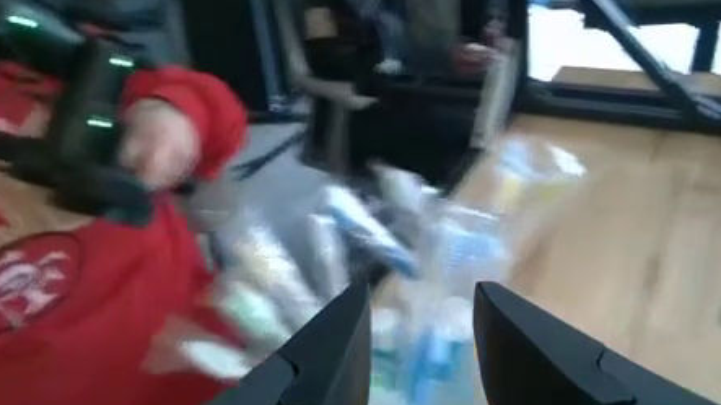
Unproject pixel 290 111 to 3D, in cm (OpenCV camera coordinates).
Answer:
(-37.9, -49.7, 290.2)

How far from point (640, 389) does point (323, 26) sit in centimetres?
110.1

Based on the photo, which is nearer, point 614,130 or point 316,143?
point 614,130

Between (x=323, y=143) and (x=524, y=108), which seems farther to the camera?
(x=323, y=143)

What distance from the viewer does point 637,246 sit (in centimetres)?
49.0

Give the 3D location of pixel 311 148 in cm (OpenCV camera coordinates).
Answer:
(-13.4, -14.9, 147.8)

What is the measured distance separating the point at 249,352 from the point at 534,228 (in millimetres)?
358

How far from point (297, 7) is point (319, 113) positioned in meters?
0.274

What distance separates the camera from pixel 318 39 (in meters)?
1.114

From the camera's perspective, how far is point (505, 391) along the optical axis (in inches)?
3.35

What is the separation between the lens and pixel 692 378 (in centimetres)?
36.9

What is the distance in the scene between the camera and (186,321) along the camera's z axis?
10.93 inches

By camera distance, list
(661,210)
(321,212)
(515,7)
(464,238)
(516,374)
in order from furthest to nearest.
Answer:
(515,7) > (661,210) > (321,212) > (464,238) > (516,374)

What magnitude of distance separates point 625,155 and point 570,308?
10.46 inches

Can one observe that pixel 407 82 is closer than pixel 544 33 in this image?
No

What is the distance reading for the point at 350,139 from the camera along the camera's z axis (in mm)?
1337

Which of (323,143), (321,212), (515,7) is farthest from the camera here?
(323,143)

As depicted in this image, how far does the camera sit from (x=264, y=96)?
2.873 meters

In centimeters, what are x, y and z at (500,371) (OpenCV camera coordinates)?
(2.4, 2.8, 8.7)

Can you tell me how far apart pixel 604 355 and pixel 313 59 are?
1.148 meters

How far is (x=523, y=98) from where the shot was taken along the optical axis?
2.398 ft

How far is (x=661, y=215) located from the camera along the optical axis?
51.8 centimetres

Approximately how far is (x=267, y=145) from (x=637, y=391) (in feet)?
8.744
